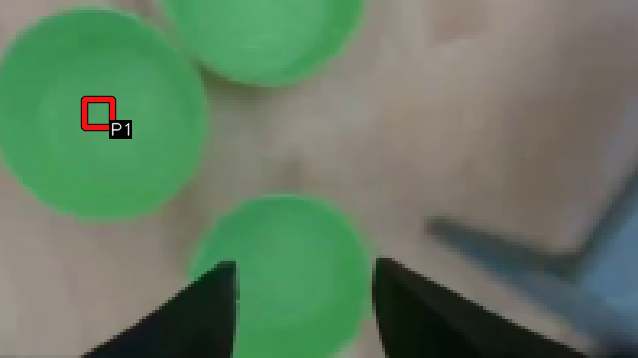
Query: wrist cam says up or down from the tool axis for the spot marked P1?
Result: up
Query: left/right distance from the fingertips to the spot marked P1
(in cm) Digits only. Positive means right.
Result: -11.7
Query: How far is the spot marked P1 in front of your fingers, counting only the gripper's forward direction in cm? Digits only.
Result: 16.8
